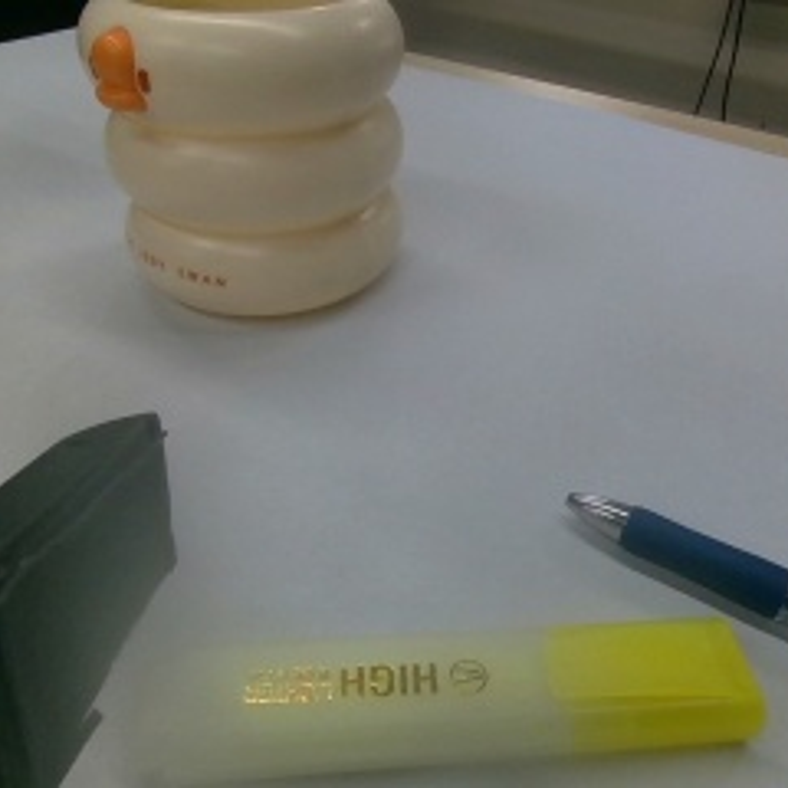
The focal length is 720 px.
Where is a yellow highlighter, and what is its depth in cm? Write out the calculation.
Position in the image: (474, 691)
Edge pixels: (147, 722), (753, 675)
Size in the image = sqrt((753 - 147)^2 + (722 - 675)^2) = 608 px
Real size: about 12.1 cm
Depth = focal length * real size / size in the image = 720 * 12.1 / 608 = 14.3 cm
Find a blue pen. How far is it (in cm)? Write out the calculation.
Position in the image: (720, 566)
Edge pixels: (752, 611), (777, 565)
Size in the image = sqrt((777 - 752)^2 + (611 - 565)^2) = 52 px
Real size: about 1.2 cm
Depth = focal length * real size / size in the image = 720 * 1.2 / 52 = 16.6 cm
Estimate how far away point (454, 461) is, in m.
0.20
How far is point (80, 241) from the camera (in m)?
0.29
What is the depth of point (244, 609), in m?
0.16
